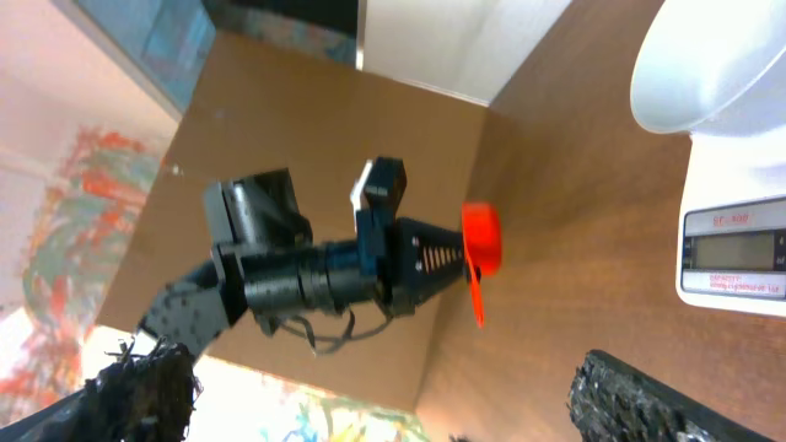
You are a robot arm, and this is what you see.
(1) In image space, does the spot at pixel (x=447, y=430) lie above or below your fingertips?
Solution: In the photo, the spot at pixel (x=447, y=430) is below the fingertips.
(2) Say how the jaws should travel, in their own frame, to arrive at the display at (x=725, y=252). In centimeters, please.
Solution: Shift 20.5 cm right, 4.7 cm down and 14.2 cm forward.
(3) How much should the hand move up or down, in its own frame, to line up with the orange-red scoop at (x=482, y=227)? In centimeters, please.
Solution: It's 5.4 cm down in the gripper's frame.
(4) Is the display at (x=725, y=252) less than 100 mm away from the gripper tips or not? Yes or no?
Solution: No
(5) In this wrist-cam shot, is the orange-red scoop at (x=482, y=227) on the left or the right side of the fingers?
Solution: Confirmed: right.
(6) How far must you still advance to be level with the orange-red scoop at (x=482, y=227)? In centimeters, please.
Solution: It's 19.1 cm.
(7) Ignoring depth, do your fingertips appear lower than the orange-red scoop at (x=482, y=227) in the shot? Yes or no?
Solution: Yes.
